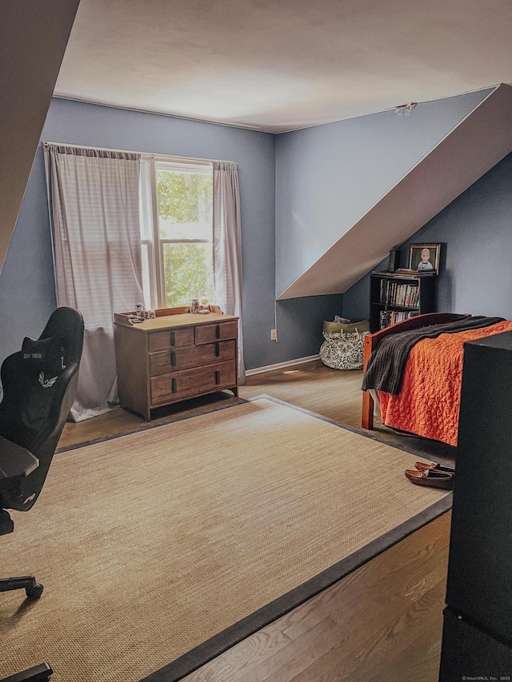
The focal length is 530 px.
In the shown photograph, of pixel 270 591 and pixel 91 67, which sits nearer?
pixel 270 591

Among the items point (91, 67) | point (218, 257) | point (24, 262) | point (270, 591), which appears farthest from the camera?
point (218, 257)

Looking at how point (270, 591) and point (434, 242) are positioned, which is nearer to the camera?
point (270, 591)

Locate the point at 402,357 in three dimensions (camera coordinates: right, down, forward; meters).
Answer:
(0.93, 0.11, 3.34)

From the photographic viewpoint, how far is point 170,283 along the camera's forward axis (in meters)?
4.46

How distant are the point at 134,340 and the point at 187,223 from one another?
1203 millimetres

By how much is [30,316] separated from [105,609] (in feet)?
7.78

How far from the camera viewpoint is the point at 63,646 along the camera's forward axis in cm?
176

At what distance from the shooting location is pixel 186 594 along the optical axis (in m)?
2.02

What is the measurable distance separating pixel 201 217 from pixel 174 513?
9.01ft

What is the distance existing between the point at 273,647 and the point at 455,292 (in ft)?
12.4

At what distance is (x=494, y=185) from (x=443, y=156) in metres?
0.83

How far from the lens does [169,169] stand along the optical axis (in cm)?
428

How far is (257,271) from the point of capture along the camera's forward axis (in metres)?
4.99

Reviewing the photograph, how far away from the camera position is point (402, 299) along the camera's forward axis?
16.3ft

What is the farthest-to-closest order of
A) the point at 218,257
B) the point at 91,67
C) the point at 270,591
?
the point at 218,257 > the point at 91,67 > the point at 270,591

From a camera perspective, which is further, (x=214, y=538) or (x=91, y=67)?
(x=91, y=67)

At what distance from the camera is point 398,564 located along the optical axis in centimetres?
218

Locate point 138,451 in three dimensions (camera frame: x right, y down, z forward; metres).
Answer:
(-0.74, 0.69, 3.30)

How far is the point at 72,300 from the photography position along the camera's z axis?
3828mm

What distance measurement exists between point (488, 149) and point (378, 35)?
2.09 m

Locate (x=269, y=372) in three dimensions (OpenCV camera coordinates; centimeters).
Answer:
(13, 32, 519)

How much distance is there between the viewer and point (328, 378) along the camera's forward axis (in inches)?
196
